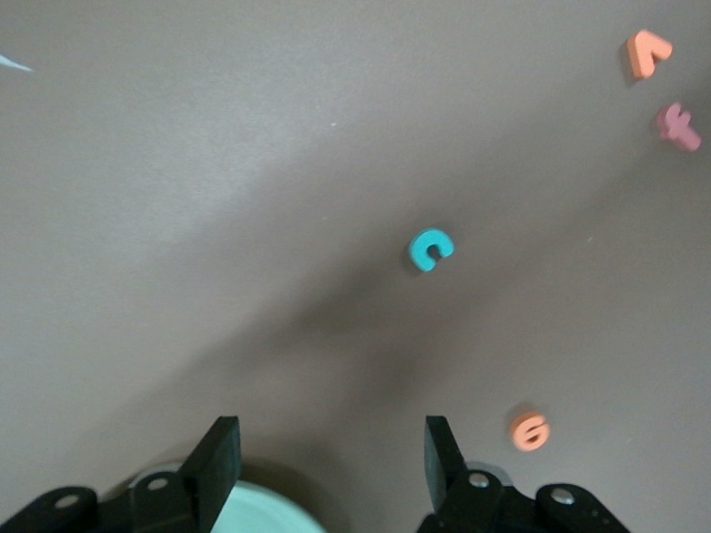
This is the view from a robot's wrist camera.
Work out how far the point at column 458, row 103 is from the camera's viewpoint. [centimeters] Reply in plain English.

It's roughly 24.8 cm from the lens.

Quick one: depth of the point at column 518, row 151? [centimeters] Reply in plain English.

The camera is 25.9 cm from the point at column 518, row 151.

camera to the point at column 317, row 245 distance pls
[centimeters] Reply in plain English.

Looks like 25.4 cm.

How far away does the point at column 22, row 28 sit from the point where this was shot? [centimeters] Reply in plain English.

Around 21.0 cm.

Measure how far the point at column 317, row 245 and the point at column 458, row 103 are from each other. [centimeters] Reply in plain English.

My estimate is 11.6 cm.

Estimate how far from the lens the point at column 382, row 253 is. [centimeters] Reply in plain English.

26.1 cm, roughly.

